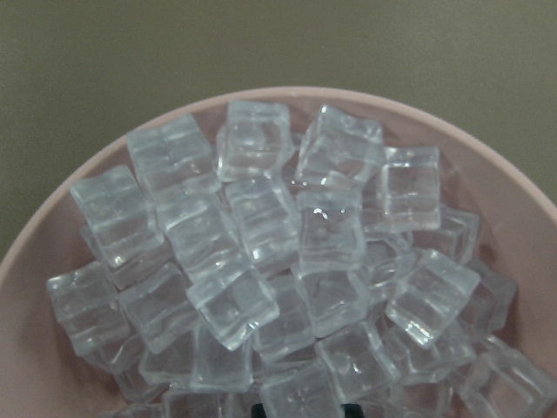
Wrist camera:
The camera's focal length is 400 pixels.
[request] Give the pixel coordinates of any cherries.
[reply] I can't find the cherries in this picture.
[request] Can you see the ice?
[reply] yes
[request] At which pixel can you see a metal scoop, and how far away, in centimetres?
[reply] There isn't a metal scoop in this view.
